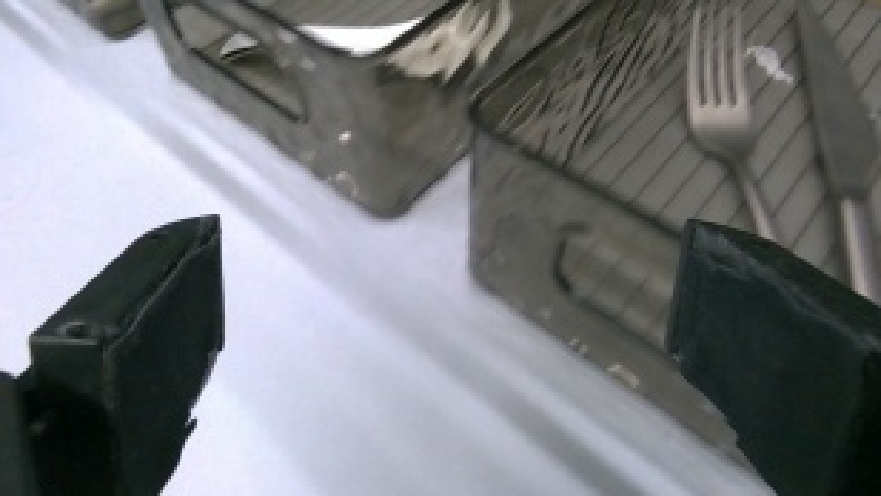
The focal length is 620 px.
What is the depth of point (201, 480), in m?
0.180
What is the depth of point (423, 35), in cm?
18.6
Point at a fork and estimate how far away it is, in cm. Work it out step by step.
Location: (725, 95)
Endpoints: (689, 132), (754, 120)
Size in pixels = √((754 - 689)² + (132 - 120)²) = 66 px
Actual size ≈ 2.6 cm
Distance = focal length × actual size / size in pixels = 620 × 2.6 / 66 = 24.4 cm
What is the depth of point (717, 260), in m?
0.086
